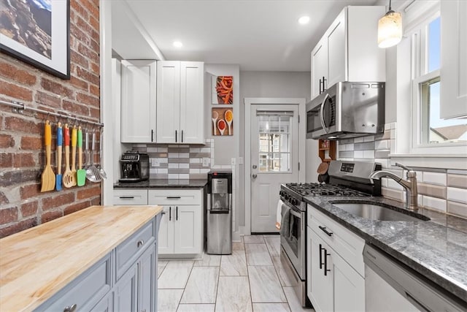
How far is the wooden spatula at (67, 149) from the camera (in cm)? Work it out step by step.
Edges: (68, 125), (68, 188)
Real size: about 33.1 cm
Apparent size = 188 - 125 = 63 px
Focal length: about 240 px
Depth = focal length * real size / apparent size = 240 * 33.1 / 63 = 126.1 cm
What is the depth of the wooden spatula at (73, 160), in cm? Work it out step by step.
Edges: (74, 126), (73, 186)
Real size: about 32.6 cm
Apparent size = sqrt((74 - 73)^2 + (186 - 126)^2) = 60 px
Depth = focal length * real size / apparent size = 240 * 32.6 / 60 = 130.4 cm
